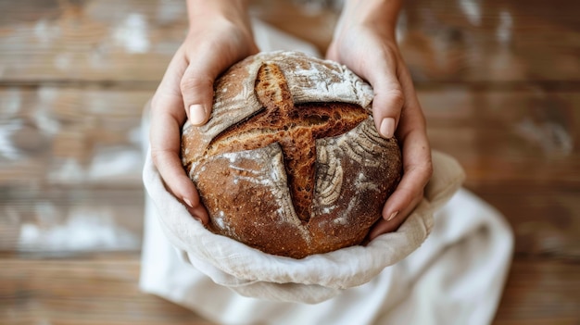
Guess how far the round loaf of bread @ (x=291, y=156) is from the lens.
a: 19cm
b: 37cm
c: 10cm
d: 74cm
d
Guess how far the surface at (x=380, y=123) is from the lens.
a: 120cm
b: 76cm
b
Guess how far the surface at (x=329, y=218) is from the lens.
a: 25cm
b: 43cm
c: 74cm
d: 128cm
c
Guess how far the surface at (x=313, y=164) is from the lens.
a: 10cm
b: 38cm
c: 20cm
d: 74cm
d
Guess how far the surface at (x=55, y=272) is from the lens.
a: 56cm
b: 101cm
b
